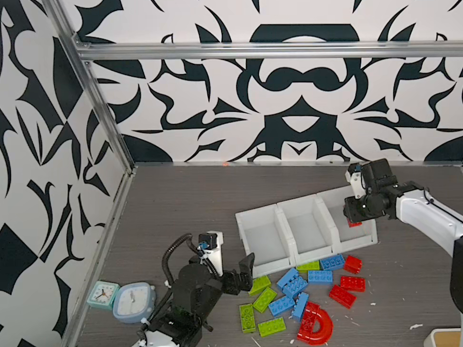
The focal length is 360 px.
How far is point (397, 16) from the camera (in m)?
0.91
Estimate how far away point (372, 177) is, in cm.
81.4
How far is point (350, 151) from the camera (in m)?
1.26
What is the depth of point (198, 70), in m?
1.01
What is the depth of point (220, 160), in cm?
127.1
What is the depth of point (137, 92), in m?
1.07
